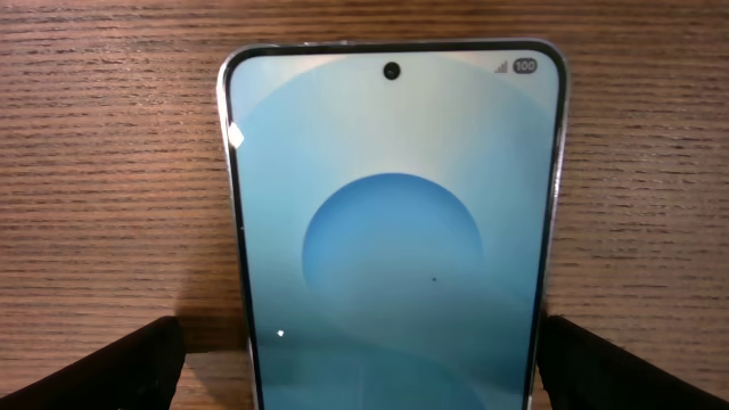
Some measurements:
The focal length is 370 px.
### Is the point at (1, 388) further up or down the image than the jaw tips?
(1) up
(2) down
2

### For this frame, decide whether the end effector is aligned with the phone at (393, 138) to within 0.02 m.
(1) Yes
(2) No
2

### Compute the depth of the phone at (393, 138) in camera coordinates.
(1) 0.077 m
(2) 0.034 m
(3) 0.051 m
1

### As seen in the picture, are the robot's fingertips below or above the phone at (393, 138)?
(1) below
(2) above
1

